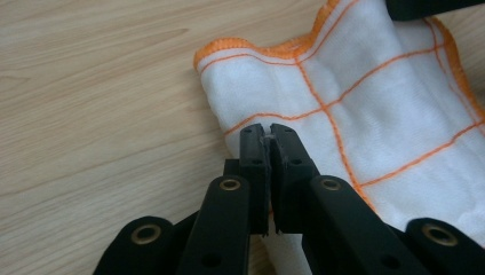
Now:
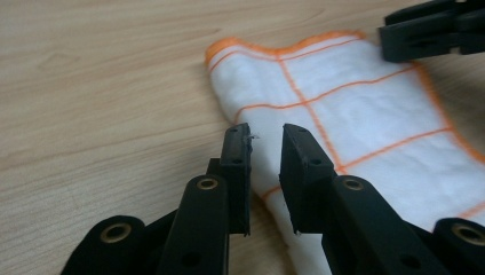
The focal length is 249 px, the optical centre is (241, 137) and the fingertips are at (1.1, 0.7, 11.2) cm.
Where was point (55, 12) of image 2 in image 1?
[1, 27]
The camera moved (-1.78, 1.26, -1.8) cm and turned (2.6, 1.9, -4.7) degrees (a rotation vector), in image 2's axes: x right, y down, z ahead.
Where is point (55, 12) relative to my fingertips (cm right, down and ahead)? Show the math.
Same point in image 1: (1, 27)
Lens distortion: small
With the camera's turn undone = (1, 27) rotated by (-2.6, -1.9, 4.7) degrees = (-1, 17)
Parallax in x = -1 - 55 = -56 px
Pixels from centre = -1 - 241 = -242 px
Depth = (focal length * move right - pixels from centre * move ahead) / parallax = (249 * (-1.78) - (-242) * (-1.8)) / (-56) = (-443.22 - 435.6) / (-56) = -878.82 / (-56) = 15.7 cm
Right of the camera: about -11.9 cm
Down from the camera: about -8.0 cm
From the fingertips = (right, down, depth) - fingertips = (-11.9, -8.0, 15.7) - (1.1, 0.7, 11.2) = (-13.0, -8.7, 4.5) cm
Between the fingers? no
